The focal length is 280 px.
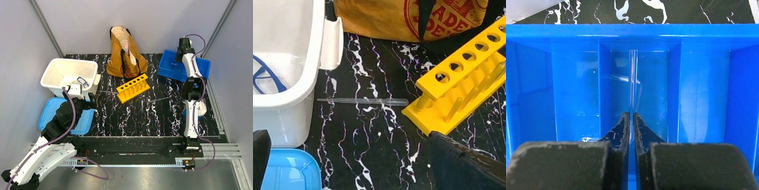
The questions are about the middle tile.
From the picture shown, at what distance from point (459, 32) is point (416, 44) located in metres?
0.092

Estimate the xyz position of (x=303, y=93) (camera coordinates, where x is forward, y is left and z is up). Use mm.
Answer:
(265, 74, 2)

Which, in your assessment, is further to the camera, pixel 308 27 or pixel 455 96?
pixel 455 96

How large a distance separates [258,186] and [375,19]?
1.436ft

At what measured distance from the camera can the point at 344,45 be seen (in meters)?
0.537

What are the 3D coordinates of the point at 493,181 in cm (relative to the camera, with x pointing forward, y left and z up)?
(8.5, -3.4, -2.6)

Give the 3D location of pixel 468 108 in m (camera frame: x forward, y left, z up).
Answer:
(0.478, -0.147, -0.023)

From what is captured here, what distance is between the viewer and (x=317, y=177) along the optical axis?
386 mm

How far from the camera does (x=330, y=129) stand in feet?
1.441

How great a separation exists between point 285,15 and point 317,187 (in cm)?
27.0

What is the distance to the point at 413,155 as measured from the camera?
1.426 feet

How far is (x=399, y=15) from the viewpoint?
0.505 meters

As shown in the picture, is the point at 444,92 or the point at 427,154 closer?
the point at 444,92

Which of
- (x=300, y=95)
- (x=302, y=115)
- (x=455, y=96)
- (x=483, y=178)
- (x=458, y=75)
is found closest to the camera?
(x=483, y=178)

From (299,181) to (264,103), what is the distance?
0.571ft

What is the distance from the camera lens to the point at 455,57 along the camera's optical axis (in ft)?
1.413

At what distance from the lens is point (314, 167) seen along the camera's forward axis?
0.391 m

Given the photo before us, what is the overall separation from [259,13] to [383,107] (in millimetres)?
254

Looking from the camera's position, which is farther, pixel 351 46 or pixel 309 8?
pixel 351 46

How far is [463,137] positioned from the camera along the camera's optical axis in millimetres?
463

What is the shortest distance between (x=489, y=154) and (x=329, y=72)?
0.299 m

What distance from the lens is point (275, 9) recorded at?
0.421m

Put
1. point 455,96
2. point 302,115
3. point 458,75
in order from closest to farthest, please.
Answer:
point 302,115 → point 458,75 → point 455,96
